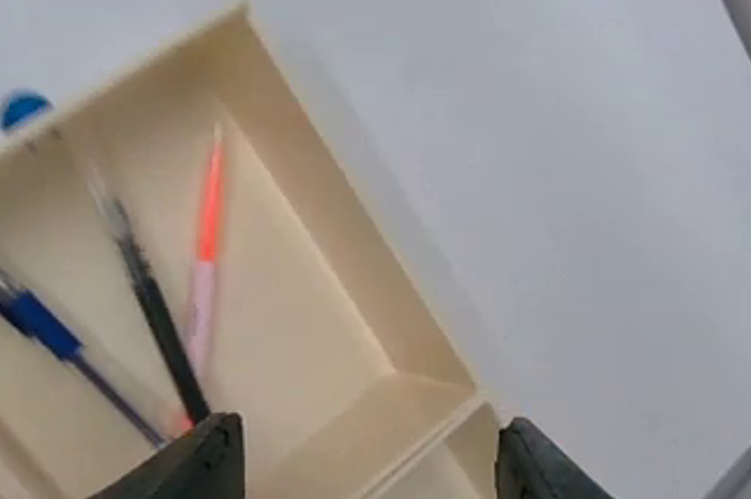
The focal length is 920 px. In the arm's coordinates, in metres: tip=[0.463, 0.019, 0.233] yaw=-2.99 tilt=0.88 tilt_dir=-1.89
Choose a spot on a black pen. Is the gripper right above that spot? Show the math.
Black pen: pixel (150, 315)
Where the gripper would land: (108, 310)
Gap right in the image ≈ 0.015 m
Gap up in the image ≈ -0.002 m
Image right, in the arm's axes = (cos(yaw), sin(yaw)) = (cos(-2.99), sin(-2.99)) = (-0.989, -0.151)
Image up, in the arm's axes = (-sin(yaw), cos(yaw)) = (0.151, -0.989)
Move = gap right × image right + gap up × image up = 0.015 × (-0.989, -0.151) + (-0.002) × (0.151, -0.989) = (-0.015, 0.000) m
New position = tip + move = (0.463, 0.019) + (-0.015, 0.000) = (0.448, 0.019) m
Distance to move = √((-0.015)² + 0.000²) = 0.015 m
Lined up (within 0.02 m)? 0.015 < 0.02, so yes
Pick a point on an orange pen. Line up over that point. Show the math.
Orange pen: pixel (204, 243)
Where the gripper would land: (108, 310)
Gap right in the image ≈ 0.037 m
Gap up in the image ≈ 0.025 m
Image right, in the arm's axes = (cos(yaw), sin(yaw)) = (cos(-2.99), sin(-2.99)) = (-0.989, -0.151)
Image up, in the arm's axes = (-sin(yaw), cos(yaw)) = (0.151, -0.989)
Move = gap right × image right + gap up × image up = 0.037 × (-0.989, -0.151) + 0.025 × (0.151, -0.989) = (-0.033, -0.030) m
New position = tip + move = (0.463, 0.019) + (-0.033, -0.030) = (0.430, -0.011) m
Distance to move = √((-0.033)² + (-0.030)²) = 0.045 m
Lined up to begin with (within 0.02 m)? 0.045 ≥ 0.02, so no
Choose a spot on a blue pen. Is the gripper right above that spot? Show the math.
Blue pen: pixel (22, 315)
Where the gripper would land: (108, 310)
Gap right in the image ≈ -0.032 m
Gap up in the image ≈ 0.000 m
Image right, in the arm's axes = (cos(yaw), sin(yaw)) = (cos(-2.99), sin(-2.99)) = (-0.989, -0.151)
Image up, in the arm's axes = (-sin(yaw), cos(yaw)) = (0.151, -0.989)
Move = gap right × image right + gap up × image up = -0.032 × (-0.989, -0.151) + 0.000 × (0.151, -0.989) = (0.032, 0.005) m
New position = tip + move = (0.463, 0.019) + (0.032, 0.005) = (0.495, 0.024) m
Distance to move = √(0.032² + 0.005²) = 0.032 m
Lined up (within 0.02 m)? 0.032 ≥ 0.02, so no
